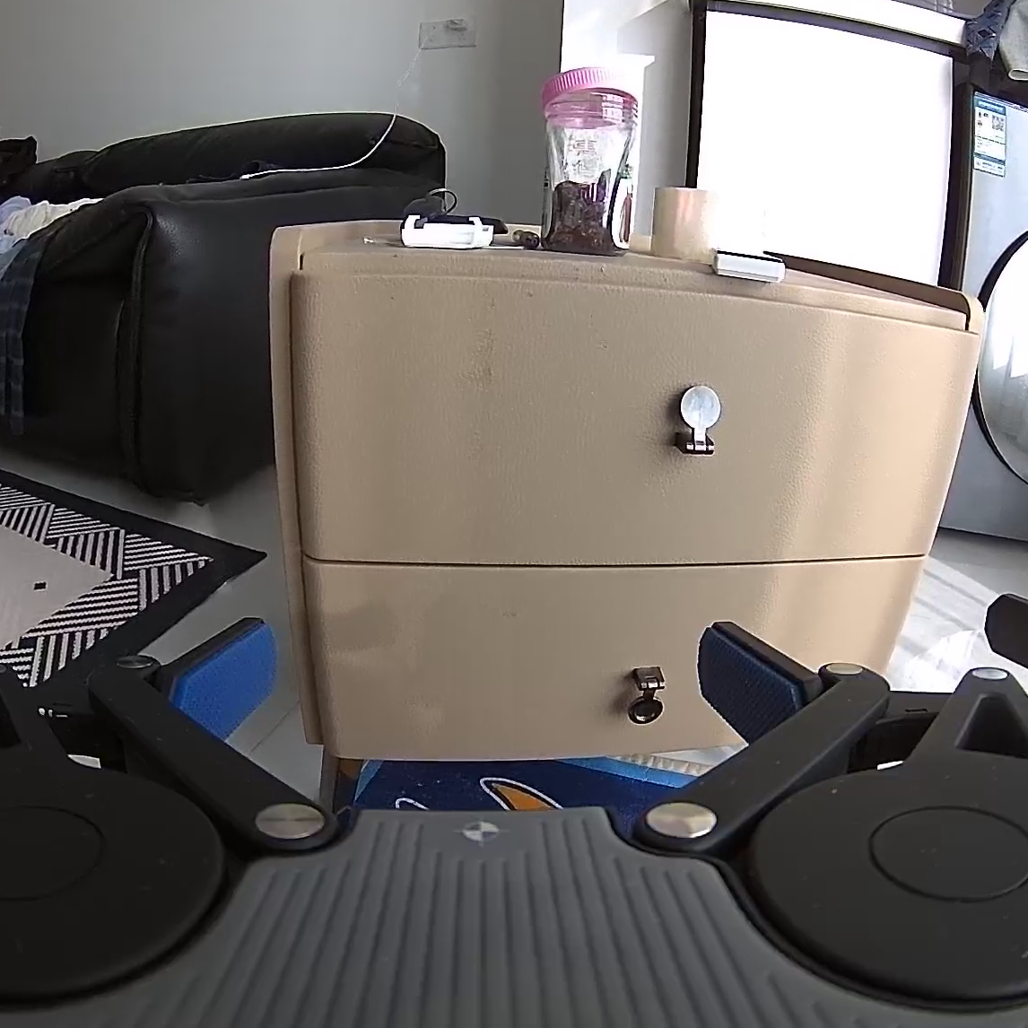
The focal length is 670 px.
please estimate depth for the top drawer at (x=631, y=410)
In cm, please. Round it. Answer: That's 33 cm.
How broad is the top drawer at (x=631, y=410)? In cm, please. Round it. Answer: I'd say 17 cm.
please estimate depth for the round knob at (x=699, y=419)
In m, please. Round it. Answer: Looks like 0.33 m.
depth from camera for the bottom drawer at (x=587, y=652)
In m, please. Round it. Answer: That's 0.39 m.
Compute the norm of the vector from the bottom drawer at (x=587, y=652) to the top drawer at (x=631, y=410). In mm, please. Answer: approx 150 mm
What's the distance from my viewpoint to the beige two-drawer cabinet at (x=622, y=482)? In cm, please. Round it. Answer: I'd say 35 cm.
